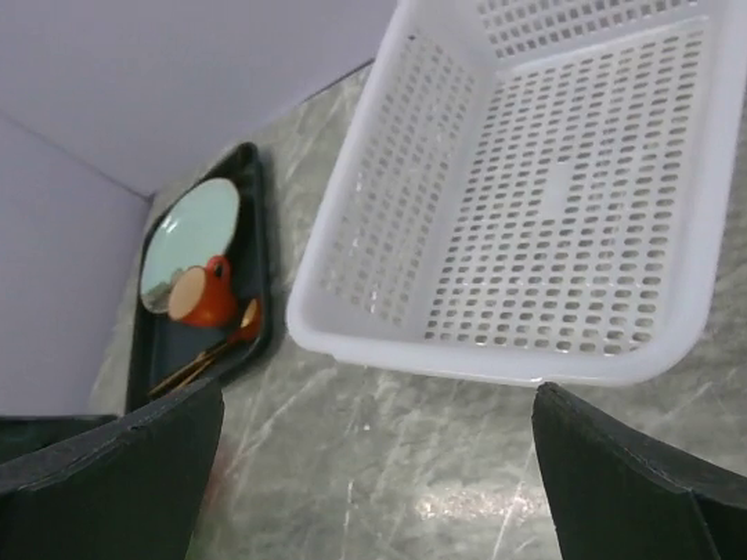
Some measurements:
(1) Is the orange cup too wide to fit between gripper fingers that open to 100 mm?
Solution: No.
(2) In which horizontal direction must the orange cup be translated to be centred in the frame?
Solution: Right.
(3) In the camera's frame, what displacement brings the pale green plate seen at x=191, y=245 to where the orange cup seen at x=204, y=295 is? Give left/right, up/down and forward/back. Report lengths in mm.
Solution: Right 69 mm, down 76 mm and back 149 mm.
